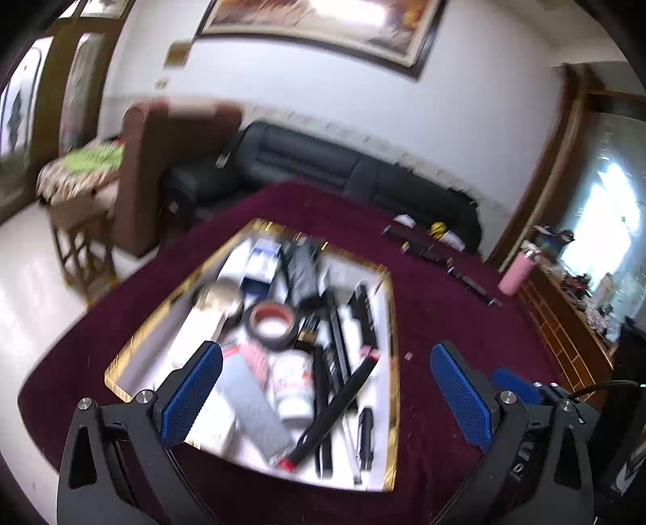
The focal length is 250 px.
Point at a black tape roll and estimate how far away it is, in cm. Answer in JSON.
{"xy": [261, 310], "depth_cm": 25.9}
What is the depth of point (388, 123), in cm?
149.3
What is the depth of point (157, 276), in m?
0.26
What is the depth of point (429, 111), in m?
1.38
